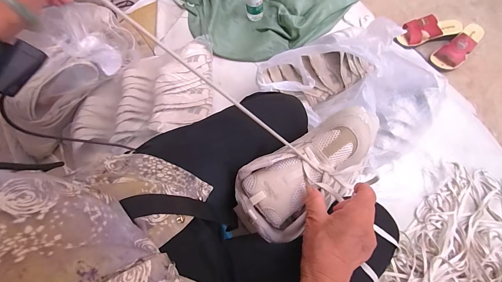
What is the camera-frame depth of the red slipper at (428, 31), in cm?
92.3
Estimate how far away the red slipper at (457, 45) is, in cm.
89.5
